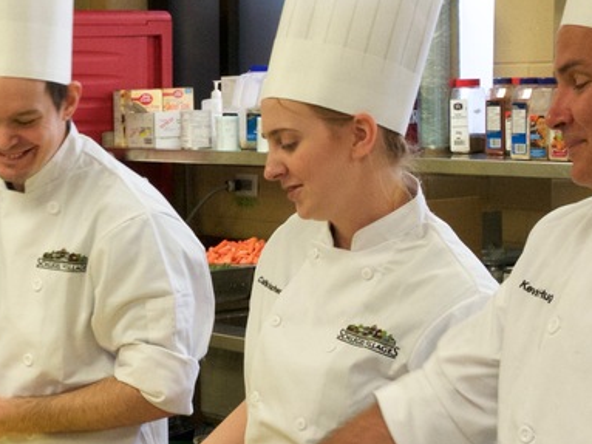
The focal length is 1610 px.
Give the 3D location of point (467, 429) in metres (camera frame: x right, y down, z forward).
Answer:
(0.22, 0.27, 2.10)

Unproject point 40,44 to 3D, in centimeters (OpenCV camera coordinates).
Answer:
(-47, -33, 296)

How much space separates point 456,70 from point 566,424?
2.72m

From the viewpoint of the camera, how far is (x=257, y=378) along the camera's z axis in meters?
2.44

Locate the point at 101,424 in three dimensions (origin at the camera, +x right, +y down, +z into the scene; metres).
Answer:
(-0.33, 0.34, 2.69)

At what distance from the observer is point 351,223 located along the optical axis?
92.9 inches

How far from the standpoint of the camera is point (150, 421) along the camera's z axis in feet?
9.08

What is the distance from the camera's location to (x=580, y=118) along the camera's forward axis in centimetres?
189

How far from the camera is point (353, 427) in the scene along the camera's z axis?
2143 mm

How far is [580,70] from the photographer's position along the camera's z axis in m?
1.92

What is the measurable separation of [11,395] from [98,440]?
0.20 m

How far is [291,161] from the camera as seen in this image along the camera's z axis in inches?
93.6

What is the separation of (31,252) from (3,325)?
0.47ft

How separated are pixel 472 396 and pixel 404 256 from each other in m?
0.29

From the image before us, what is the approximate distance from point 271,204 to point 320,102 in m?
2.88

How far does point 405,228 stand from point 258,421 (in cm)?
37

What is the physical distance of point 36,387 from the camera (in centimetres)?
285

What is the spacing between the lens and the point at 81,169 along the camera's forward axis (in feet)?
9.68
